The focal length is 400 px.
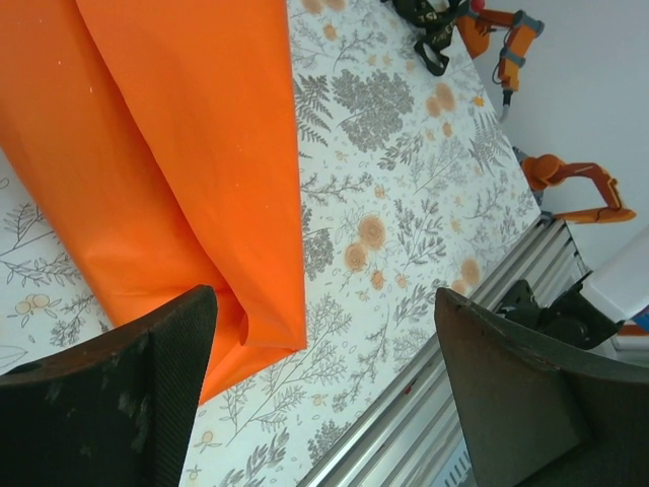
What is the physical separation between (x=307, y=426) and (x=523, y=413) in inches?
12.58

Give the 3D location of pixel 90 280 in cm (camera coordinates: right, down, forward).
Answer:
(-15.6, 2.5, 26.8)

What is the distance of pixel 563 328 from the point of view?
452 millimetres

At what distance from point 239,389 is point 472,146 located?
1.616 feet

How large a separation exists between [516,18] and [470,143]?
0.244 meters

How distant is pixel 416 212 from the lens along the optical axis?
0.508 m

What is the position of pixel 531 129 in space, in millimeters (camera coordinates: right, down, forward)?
(382, -208, 713)

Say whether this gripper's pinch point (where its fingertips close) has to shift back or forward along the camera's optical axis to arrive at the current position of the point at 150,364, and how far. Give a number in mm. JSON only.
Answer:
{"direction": "back", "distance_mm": 53}

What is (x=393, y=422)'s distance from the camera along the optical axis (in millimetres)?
424

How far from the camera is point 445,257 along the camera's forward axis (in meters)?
0.524

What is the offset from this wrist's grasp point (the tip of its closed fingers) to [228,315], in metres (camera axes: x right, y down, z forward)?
(-0.074, 0.037, 0.166)

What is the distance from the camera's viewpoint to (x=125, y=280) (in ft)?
0.900

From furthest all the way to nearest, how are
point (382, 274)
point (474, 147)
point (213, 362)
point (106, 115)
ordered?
point (474, 147), point (382, 274), point (213, 362), point (106, 115)

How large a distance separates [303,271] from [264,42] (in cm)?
21.9

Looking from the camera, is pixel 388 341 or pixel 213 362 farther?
pixel 388 341

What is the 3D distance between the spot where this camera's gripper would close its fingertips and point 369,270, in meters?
0.301

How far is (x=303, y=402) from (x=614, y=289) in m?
0.345

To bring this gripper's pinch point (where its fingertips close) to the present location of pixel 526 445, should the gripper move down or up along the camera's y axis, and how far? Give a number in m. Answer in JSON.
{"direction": "down", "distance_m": 0.022}

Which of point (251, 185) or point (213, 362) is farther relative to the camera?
point (251, 185)

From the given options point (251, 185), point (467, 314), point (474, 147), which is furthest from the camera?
point (474, 147)

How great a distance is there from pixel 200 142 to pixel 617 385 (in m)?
0.305

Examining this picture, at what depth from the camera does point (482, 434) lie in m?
0.103

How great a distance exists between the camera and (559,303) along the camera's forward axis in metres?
0.466

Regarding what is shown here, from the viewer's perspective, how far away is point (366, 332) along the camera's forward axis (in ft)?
1.395

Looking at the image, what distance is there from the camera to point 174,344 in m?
0.111

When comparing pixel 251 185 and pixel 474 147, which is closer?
pixel 251 185

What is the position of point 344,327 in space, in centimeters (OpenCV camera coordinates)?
(2.4, 8.5, 41.0)
